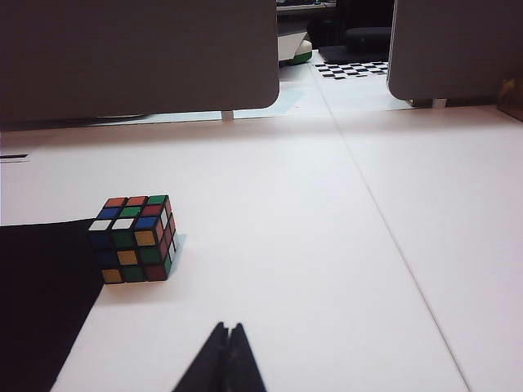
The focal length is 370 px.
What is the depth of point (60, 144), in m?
0.645
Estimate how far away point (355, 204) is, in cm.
42.9
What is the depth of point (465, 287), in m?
0.309
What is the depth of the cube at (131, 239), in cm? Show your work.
Real span ~ 7.7 cm
Edge pixels: (89, 242), (176, 236)
Span in the image = sqrt((176 - 89)**2 + (242 - 236)**2) = 87 px
Depth = focal length * real span / span in the image = 370 * 7.7 / 87 = 32.7 cm
